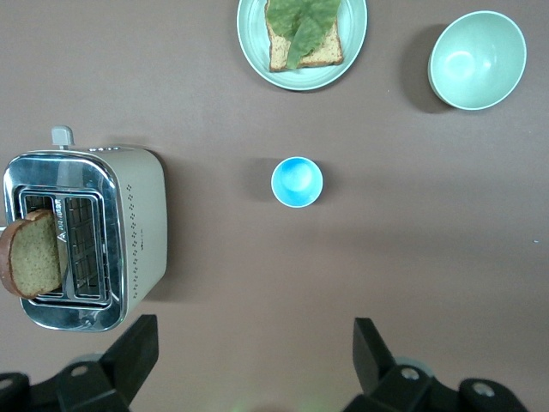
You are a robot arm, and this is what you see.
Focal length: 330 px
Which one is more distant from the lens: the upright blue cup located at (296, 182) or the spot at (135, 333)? The more distant is the upright blue cup located at (296, 182).
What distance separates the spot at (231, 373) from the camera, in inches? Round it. Estimated at 26 in.
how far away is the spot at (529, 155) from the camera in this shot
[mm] Roughly 557 mm from the viewpoint.
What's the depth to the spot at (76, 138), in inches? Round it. Roughly 23 in.
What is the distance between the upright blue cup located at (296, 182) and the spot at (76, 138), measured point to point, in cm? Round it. 39 cm or so.
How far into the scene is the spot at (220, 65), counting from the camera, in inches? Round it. Estimated at 22 in.
